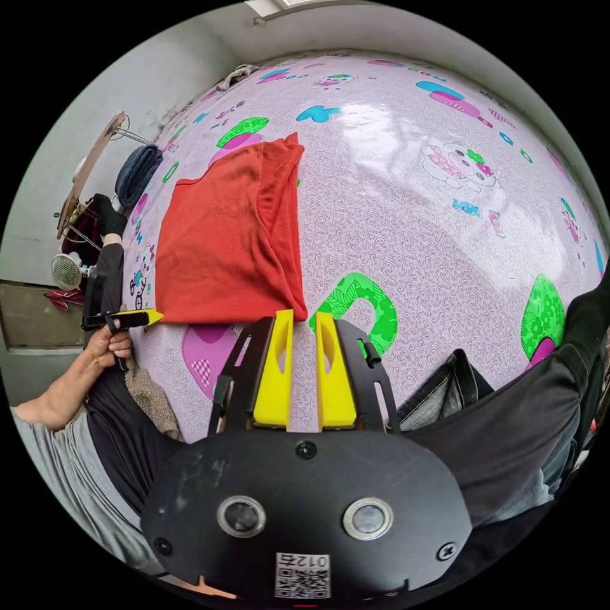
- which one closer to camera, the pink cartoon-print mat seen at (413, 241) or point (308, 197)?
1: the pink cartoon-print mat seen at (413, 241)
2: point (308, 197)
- 1
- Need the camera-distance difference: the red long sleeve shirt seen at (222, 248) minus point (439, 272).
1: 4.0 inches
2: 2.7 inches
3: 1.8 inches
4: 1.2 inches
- 2
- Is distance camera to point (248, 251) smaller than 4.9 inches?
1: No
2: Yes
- 1
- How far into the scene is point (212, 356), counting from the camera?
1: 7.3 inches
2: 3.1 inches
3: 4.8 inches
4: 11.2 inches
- 4
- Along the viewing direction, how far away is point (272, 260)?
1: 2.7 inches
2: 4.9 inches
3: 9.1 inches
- 3
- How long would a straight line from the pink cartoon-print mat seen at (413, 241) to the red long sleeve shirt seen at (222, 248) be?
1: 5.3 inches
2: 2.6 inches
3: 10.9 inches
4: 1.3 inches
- 3
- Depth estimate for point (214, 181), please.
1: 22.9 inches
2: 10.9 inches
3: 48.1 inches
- 2
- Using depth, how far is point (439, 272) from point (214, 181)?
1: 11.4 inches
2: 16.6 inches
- 2
